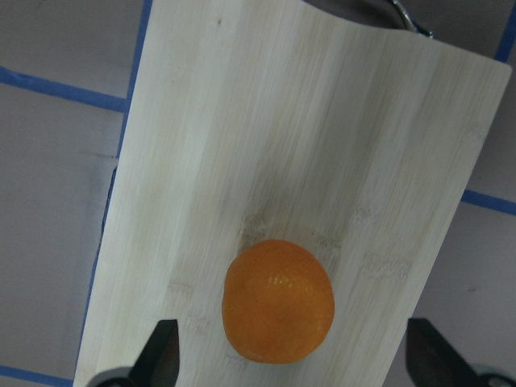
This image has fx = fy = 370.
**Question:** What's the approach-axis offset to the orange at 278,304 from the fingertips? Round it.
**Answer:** 5 cm

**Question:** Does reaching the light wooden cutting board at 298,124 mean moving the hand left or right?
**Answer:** right

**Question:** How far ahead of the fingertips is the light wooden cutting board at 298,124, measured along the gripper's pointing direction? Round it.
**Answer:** 11 cm

